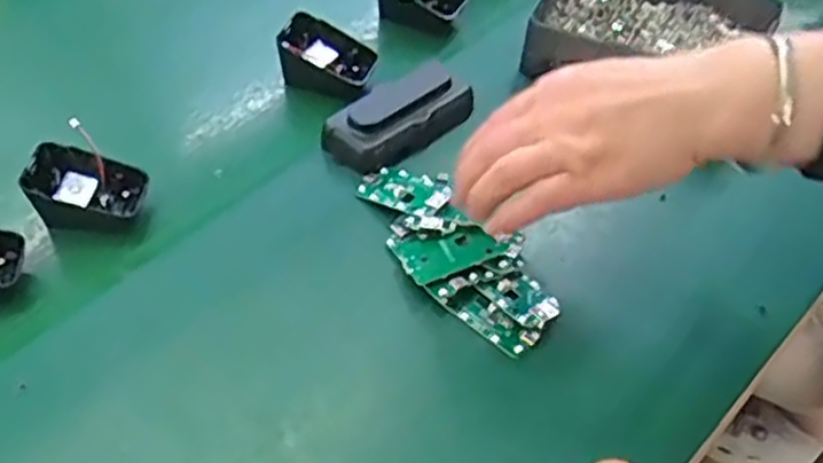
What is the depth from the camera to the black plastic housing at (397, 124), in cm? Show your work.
Edges: (333, 159), (469, 86)
True size across the line of sight ≈ 10.2 cm
Size in the image = sqrt((469 - 333)^2 + (159 - 86)^2) = 154 px
Focal length ≈ 780 px
Distance from the camera = focal length * true size / size in the image = 780 * 10.2 / 154 = 51.7 cm
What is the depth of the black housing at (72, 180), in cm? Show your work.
Edges: (18, 180), (149, 180)
True size across the line of sight ≈ 8.1 cm
Size in the image = 149 - 18 = 131 px
Distance from the camera = focal length * true size / size in the image = 780 * 8.1 / 131 = 48.2 cm
